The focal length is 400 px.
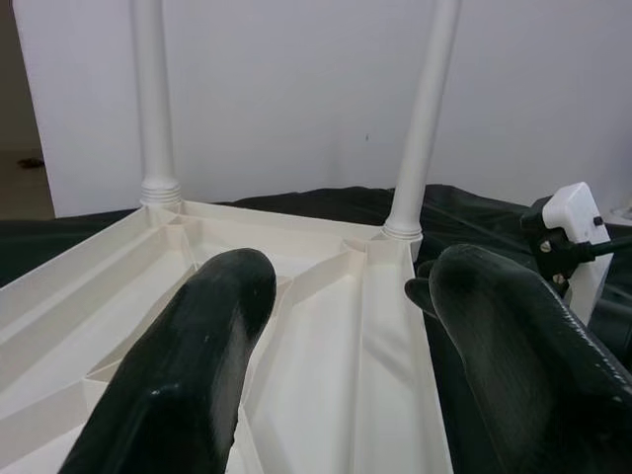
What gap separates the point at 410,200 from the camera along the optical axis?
505 mm

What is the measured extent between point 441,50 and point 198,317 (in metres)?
0.46

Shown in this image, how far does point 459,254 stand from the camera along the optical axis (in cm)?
9.3

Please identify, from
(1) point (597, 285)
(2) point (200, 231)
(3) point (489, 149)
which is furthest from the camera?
(3) point (489, 149)

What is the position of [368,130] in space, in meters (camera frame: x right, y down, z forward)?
(0.092, -0.196, 0.749)

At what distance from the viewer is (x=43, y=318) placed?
1.019ft

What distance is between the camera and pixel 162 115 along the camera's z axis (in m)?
0.54

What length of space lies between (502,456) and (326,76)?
2.246 ft

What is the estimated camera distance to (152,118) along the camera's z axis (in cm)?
54.1

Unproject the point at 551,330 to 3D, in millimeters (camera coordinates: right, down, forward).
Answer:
(38, 15, 65)

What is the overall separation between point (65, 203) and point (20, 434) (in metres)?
0.43

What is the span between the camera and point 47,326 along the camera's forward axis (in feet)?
1.02

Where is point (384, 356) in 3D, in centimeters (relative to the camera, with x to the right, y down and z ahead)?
(4.7, 8.6, 28.7)

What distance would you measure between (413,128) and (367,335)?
27.7 centimetres

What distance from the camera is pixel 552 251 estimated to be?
0.23 metres

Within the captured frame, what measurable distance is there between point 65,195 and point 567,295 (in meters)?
0.62

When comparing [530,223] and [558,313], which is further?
[530,223]

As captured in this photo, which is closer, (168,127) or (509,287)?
(509,287)

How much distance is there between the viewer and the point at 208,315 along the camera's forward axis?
6.7cm

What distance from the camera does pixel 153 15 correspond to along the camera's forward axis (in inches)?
19.61

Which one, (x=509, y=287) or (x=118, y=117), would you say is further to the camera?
(x=118, y=117)

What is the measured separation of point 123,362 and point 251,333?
26 mm

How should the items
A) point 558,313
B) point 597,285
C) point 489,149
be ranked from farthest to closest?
point 489,149 > point 597,285 > point 558,313
